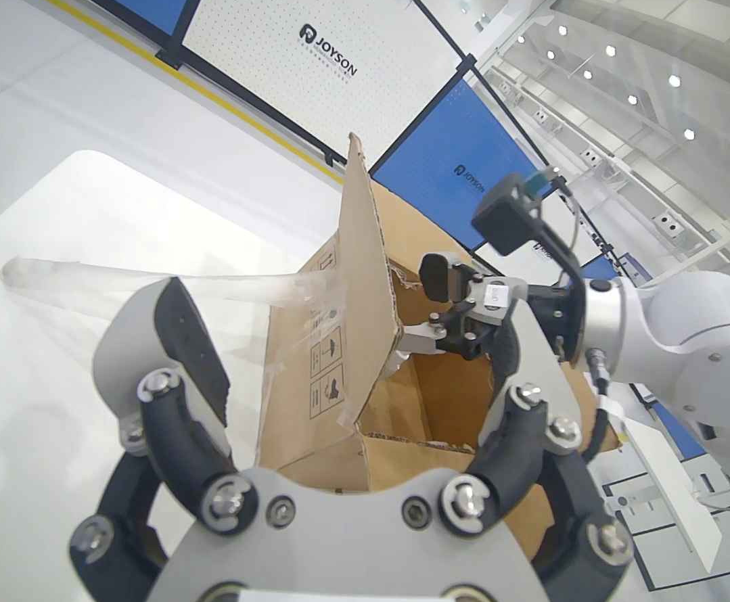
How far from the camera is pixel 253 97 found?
2.003m

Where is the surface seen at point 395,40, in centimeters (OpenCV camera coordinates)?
(18.7, -159.0, 186.7)

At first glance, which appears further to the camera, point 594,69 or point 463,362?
point 594,69

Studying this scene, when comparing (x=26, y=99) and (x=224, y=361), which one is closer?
(x=224, y=361)

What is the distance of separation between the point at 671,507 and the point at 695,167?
6.598 metres

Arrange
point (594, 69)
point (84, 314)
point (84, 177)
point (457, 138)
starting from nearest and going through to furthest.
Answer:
point (84, 314), point (84, 177), point (457, 138), point (594, 69)

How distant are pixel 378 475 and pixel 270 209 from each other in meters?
1.619

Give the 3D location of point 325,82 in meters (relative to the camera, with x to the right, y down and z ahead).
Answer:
(-0.257, -1.419, 1.999)

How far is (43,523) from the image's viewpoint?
0.687 ft

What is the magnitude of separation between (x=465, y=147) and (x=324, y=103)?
113.0 cm

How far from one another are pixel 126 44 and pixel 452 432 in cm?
243.4

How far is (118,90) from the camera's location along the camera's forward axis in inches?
53.89

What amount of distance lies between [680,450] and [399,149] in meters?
6.134

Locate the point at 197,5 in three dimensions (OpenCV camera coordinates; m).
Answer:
(-0.927, -1.638, 1.591)

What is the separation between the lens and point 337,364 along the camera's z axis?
0.267 metres

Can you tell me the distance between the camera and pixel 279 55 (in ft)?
6.037

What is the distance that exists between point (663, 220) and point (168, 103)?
6940 mm

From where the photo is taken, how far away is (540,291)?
0.258m

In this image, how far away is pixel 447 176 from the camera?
2.663 metres

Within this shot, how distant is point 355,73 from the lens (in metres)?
1.982

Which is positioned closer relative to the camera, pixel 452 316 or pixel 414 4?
pixel 452 316

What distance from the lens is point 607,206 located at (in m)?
5.418

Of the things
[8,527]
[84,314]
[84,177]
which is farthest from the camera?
[84,177]
